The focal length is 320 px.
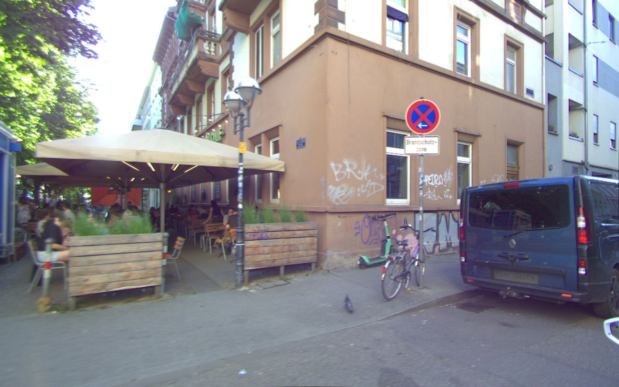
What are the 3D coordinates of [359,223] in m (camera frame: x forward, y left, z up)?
(7.43, -1.11, -0.62)

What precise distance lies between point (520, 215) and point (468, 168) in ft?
18.3

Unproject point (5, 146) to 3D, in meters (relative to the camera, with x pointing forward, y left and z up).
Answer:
(7.55, 7.29, 1.13)

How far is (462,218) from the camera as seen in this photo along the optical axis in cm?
551

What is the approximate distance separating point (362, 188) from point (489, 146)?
5786mm

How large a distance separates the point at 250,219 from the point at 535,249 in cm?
466

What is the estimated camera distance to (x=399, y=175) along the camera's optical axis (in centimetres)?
904

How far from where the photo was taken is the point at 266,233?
20.2ft

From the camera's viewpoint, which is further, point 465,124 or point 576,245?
point 465,124

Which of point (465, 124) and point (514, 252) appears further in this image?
point (465, 124)

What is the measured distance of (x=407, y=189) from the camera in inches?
339

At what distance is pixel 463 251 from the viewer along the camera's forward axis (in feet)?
17.7

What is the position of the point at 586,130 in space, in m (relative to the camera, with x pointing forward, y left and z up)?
(15.46, -13.38, 3.05)

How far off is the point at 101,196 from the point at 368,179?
95.6 ft

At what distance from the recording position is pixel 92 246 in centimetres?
461

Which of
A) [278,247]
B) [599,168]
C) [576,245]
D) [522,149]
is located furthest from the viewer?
[599,168]

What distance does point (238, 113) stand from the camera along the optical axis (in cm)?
601

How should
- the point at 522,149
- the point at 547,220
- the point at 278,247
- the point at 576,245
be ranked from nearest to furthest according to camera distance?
the point at 576,245
the point at 547,220
the point at 278,247
the point at 522,149

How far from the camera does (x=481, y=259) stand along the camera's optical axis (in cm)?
516

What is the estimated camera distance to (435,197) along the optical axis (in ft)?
29.6

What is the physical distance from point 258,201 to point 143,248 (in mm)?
5583

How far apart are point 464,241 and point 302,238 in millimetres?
3011
